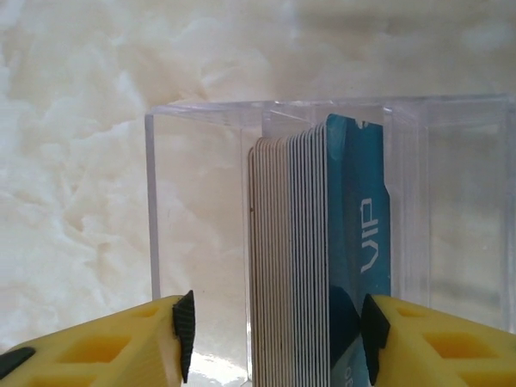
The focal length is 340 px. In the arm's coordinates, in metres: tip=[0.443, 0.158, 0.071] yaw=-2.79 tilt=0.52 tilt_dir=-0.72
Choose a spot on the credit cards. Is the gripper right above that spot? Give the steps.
Credit cards: pixel (292, 258)
Where the gripper would land: (277, 312)
Gap right in the image ≈ 0.006 m
Gap up in the image ≈ 0.017 m
Image right, in the arm's axes = (cos(yaw), sin(yaw)) = (cos(-2.79), sin(-2.79)) = (-0.939, -0.344)
Image up, in the arm's axes = (-sin(yaw), cos(yaw)) = (0.344, -0.939)
Move = gap right × image right + gap up × image up = 0.006 × (-0.939, -0.344) + 0.017 × (0.344, -0.939) = (0.000, -0.018) m
New position = tip + move = (0.443, 0.158) + (0.000, -0.018) = (0.443, 0.140) m
Length of the move = √(0.000² + (-0.018)²) = 0.018 m
Lined up (within 0.02 m)? 0.018 < 0.02, so yes
